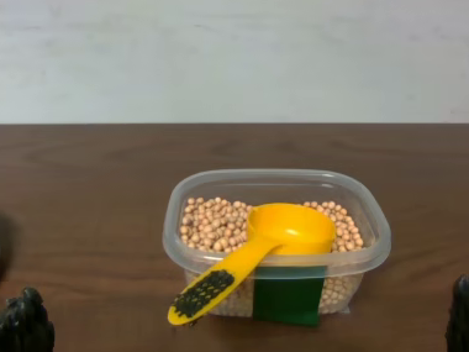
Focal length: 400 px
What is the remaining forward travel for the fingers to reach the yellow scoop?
roughly 183 mm
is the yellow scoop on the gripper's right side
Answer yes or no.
yes
